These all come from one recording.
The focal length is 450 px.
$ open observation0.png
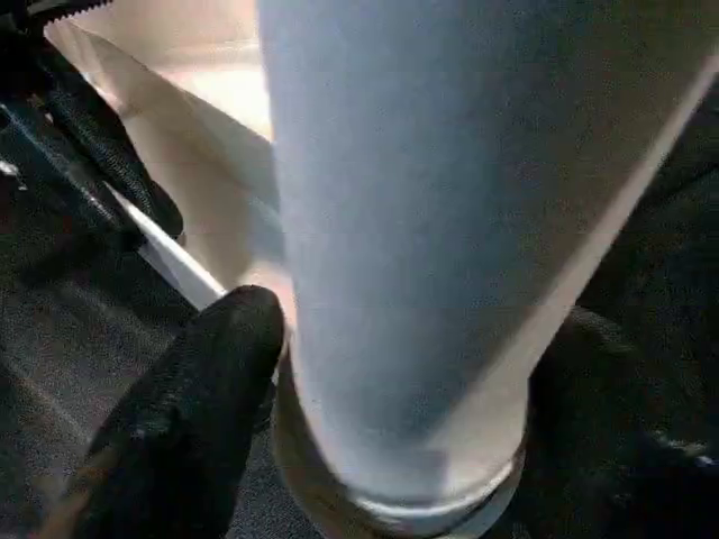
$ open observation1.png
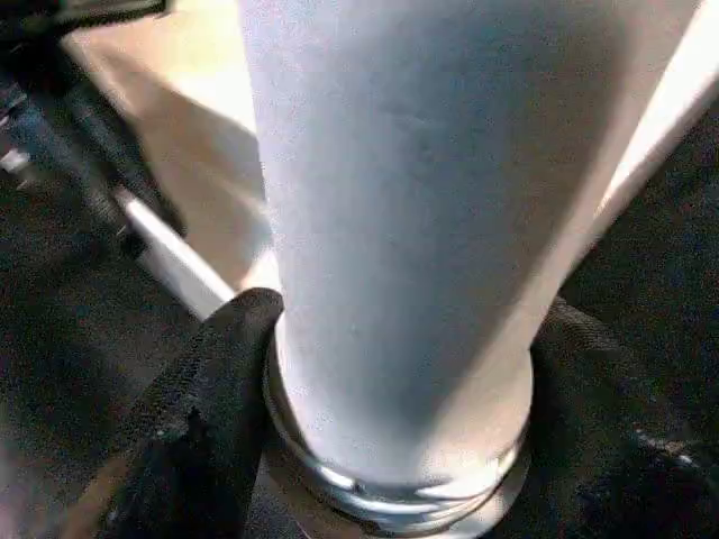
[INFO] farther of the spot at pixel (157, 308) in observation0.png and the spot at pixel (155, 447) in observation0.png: The spot at pixel (157, 308) in observation0.png.
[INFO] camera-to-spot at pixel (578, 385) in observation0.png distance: 7 centimeters.
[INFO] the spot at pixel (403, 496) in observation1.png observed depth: 8 centimeters.
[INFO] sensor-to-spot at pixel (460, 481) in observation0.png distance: 8 centimeters.
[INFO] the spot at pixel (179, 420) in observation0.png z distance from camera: 6 centimeters.
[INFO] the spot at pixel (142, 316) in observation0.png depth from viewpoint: 20 centimeters.
